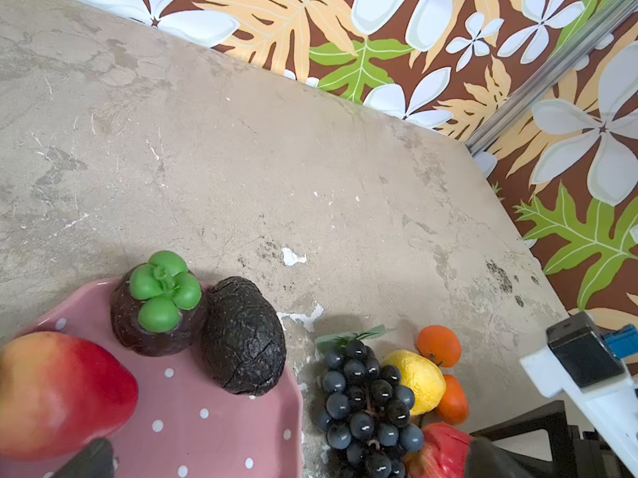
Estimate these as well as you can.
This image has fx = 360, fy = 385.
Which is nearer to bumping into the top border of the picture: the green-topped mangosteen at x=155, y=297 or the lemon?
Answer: the green-topped mangosteen
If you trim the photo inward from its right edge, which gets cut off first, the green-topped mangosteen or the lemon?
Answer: the lemon
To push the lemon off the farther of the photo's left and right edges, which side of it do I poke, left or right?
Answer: right
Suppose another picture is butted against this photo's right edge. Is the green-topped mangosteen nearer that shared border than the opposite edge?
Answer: no
